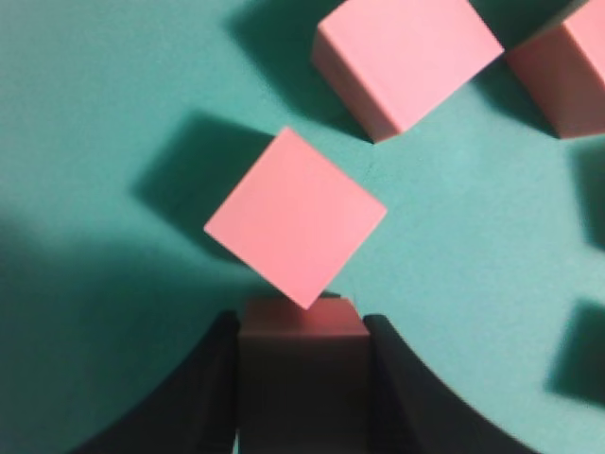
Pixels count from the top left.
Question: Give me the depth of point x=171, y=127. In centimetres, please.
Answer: Close to 13.0 cm.

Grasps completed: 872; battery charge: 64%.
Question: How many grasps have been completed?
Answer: 872 grasps

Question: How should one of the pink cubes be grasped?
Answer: It should be gripped gently on two opposite side faces, with the jaws aligned to those faces.

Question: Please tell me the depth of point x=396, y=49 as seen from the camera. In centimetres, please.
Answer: It's about 10.1 cm away.

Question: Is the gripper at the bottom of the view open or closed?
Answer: The gripper appears to be closed around a dark reddish block.

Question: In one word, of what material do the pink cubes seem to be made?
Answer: Wood

